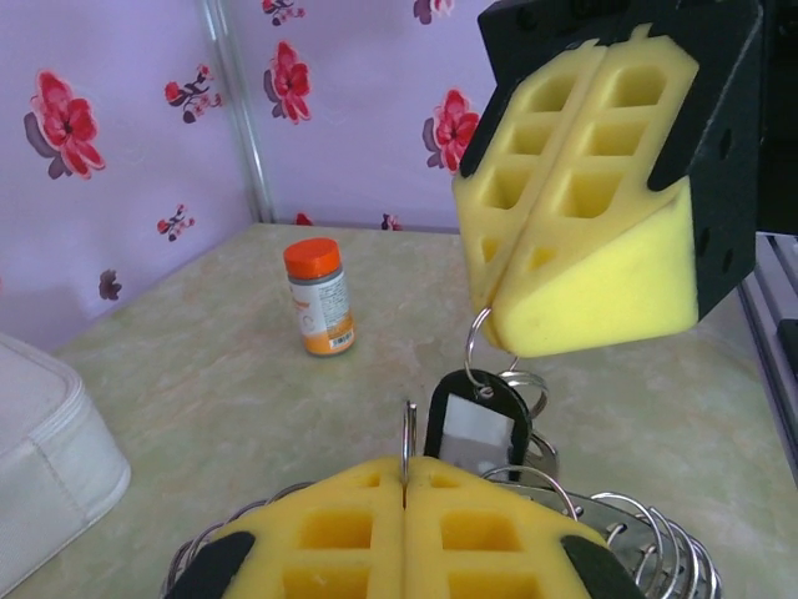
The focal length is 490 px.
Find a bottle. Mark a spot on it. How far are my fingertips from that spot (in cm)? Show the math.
Where the fingertips would meet: pixel (404, 452), depth ≈ 9.5 cm
Bottle: pixel (319, 293), depth ≈ 45.3 cm
Forward = object depth − fingertip depth = 45.3 − 9.5 = 35.8 cm
Right of the fingertips ≈ -7.4 cm
Down from the fingertips ≈ -3.5 cm
Distance = √(forward² + right² + down²) = √(35.8² + (-7.4)² + (-3.5)²) = 36.7 cm
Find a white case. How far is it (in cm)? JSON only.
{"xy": [65, 471], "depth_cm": 31.9}
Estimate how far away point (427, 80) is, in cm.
68.7
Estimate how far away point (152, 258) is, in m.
0.70
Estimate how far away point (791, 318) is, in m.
0.46
